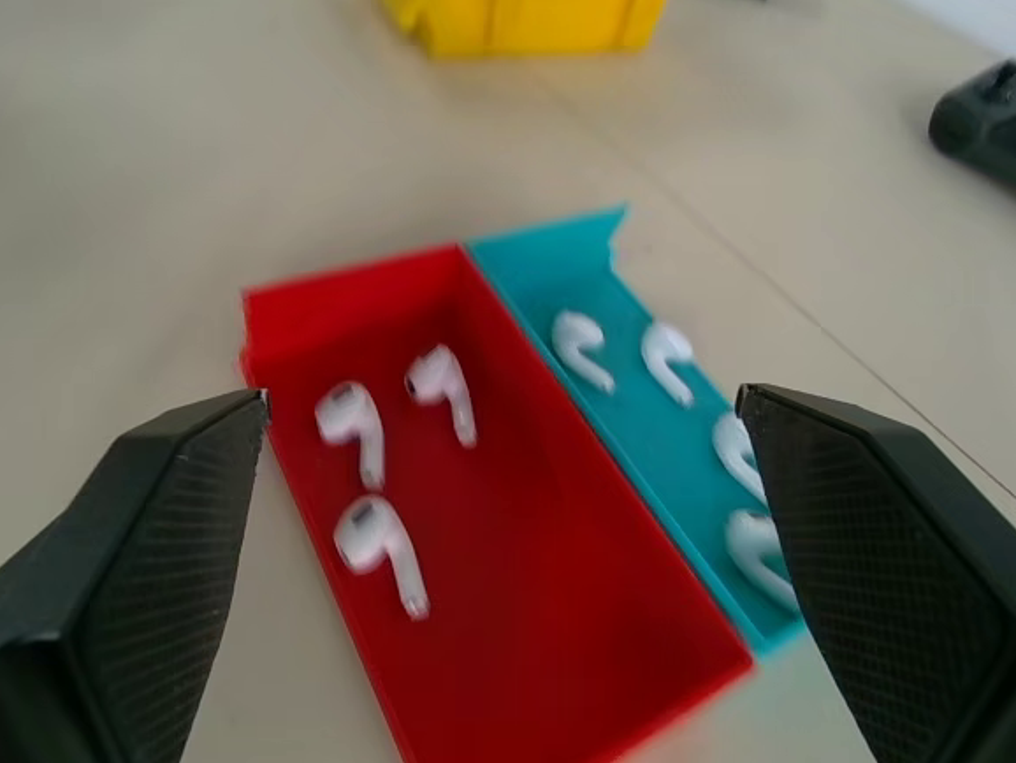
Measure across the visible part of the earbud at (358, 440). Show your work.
Actual span: about 3.8 cm
Edges: (333, 389), (381, 485)
Span in pixels = sqrt((381 - 333)^2 + (485 - 389)^2) = 107 px
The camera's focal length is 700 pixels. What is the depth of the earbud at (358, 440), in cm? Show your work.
Distance from the camera = focal length * actual span / span in pixels = 700 * 3.8 / 107 = 24.9 cm
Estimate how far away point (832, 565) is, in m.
0.079
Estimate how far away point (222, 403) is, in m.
0.095
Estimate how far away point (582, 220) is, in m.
0.288
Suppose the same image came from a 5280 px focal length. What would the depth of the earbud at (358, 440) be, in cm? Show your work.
Distance from the camera = focal length * actual span / span in pixels = 5280 * 3.8 / 107 = 187.5 cm
